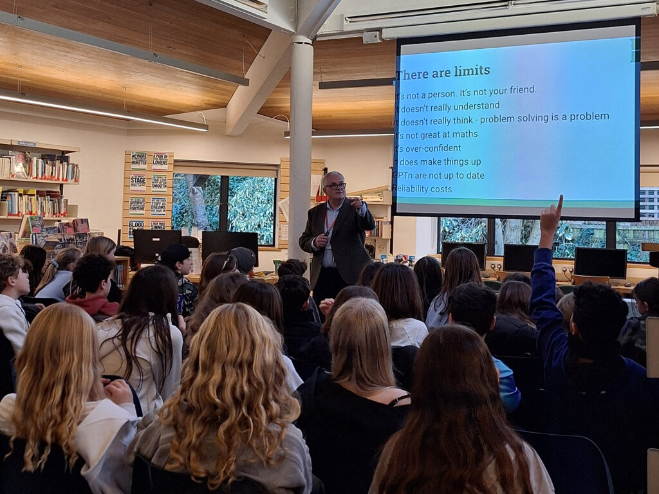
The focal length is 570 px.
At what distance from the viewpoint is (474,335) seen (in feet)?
4.30

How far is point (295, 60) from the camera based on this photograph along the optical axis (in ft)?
16.5

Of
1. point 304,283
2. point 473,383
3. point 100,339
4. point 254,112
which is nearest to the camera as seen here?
point 473,383

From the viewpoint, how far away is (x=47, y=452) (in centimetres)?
140

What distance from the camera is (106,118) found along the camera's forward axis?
28.3 ft

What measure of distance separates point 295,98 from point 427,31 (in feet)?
4.33

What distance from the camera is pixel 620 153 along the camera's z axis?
330cm

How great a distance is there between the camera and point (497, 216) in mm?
3576

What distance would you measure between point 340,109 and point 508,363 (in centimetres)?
616

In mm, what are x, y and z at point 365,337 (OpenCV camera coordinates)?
(104, 264, 1656)

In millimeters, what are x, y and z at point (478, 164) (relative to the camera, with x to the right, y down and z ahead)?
(960, -529, 3652)

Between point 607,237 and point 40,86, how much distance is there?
27.1ft

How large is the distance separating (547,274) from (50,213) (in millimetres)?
7353

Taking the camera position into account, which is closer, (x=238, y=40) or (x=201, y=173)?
(x=238, y=40)

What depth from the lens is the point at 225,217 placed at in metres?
9.66

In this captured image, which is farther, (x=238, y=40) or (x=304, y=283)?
(x=238, y=40)

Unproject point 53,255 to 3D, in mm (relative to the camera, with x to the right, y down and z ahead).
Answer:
(-2869, 84, 5895)

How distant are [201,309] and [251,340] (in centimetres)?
132

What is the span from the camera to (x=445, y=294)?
3.10m

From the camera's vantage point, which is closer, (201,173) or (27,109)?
(27,109)

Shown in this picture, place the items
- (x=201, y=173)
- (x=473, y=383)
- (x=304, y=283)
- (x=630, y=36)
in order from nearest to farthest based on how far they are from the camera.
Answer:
(x=473, y=383), (x=304, y=283), (x=630, y=36), (x=201, y=173)

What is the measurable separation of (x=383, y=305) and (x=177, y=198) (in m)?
7.45

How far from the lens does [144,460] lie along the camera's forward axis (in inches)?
53.7
